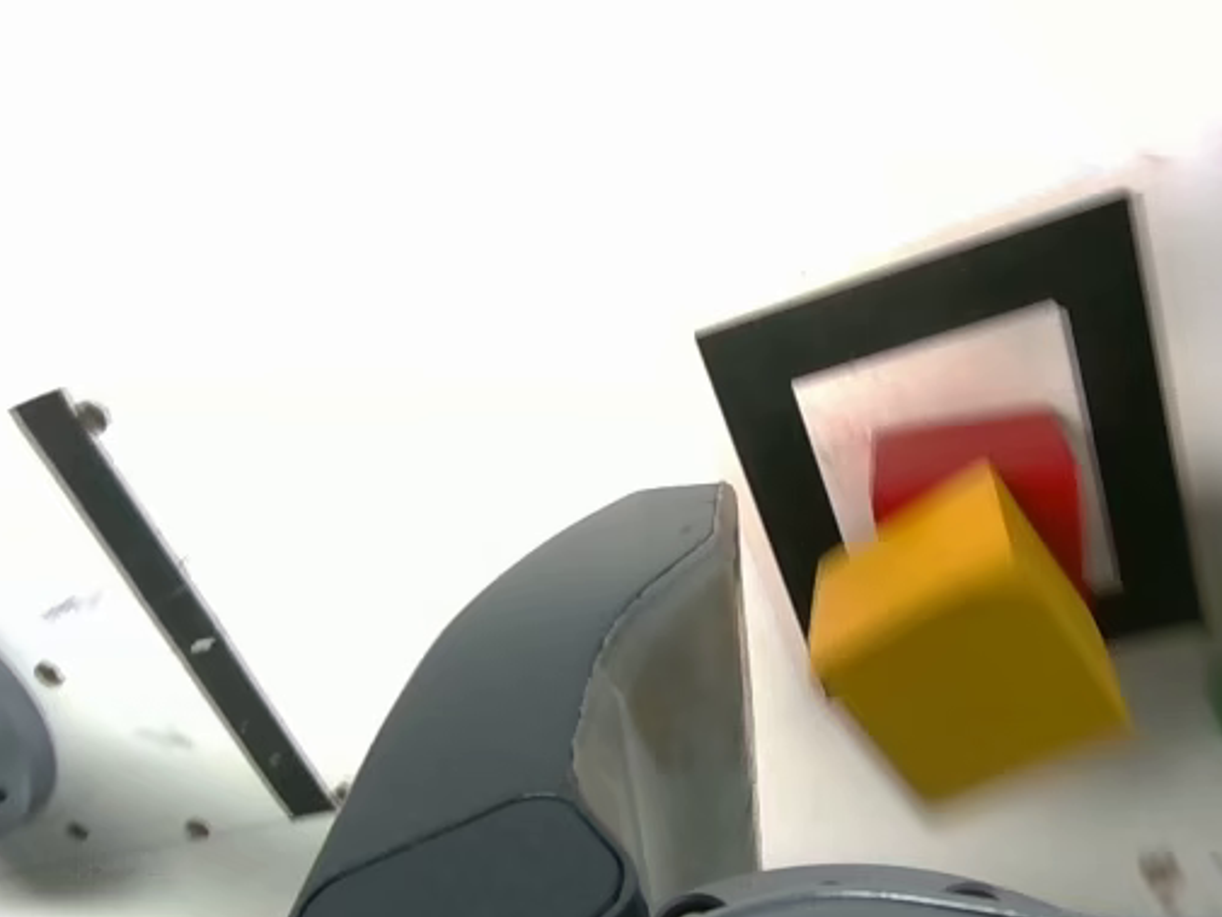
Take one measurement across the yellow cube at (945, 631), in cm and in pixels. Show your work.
Real span ≈ 5.0 cm
Opposite edges: (882, 529), (1027, 761)
Span in the image = sqrt((1027 - 882)^2 + (761 - 529)^2) = 274 px
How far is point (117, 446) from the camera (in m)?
0.26
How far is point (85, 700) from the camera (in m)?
0.30
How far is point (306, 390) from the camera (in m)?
0.24
